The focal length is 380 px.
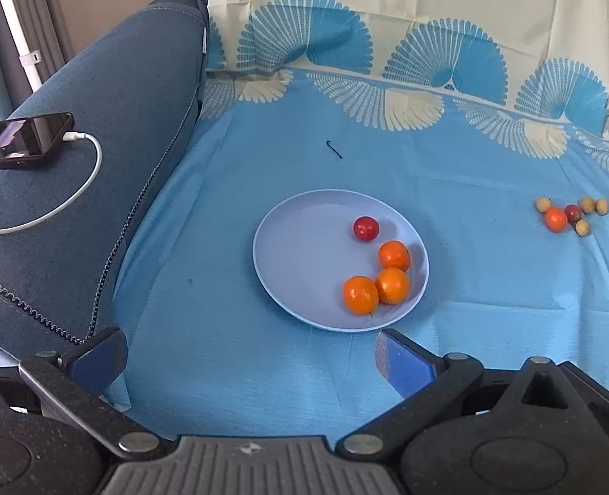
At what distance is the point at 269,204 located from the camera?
484 millimetres

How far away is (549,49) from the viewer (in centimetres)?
59.9

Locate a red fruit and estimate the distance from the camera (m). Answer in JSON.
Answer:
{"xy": [365, 229], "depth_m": 0.438}

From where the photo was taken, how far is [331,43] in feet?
2.086

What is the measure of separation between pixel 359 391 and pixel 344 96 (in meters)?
0.493

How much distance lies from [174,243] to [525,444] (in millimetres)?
425

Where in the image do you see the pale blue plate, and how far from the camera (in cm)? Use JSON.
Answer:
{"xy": [294, 255], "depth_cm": 42.6}

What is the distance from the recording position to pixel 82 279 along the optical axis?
30.9cm

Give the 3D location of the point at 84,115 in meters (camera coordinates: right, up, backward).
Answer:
(-0.234, 0.144, -0.346)

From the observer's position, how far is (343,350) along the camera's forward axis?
1.190 ft

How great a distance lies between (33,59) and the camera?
22.86 inches

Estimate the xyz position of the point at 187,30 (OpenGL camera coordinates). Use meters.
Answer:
(-0.194, 0.381, -0.569)

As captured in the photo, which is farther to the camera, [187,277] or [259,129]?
[259,129]

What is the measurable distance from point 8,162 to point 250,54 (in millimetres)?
492

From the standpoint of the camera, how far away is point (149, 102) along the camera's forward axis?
1.443 ft

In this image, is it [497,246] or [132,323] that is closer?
[132,323]

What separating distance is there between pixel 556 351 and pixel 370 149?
39.2 cm

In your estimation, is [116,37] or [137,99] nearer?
[137,99]

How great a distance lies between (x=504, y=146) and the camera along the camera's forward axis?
606mm
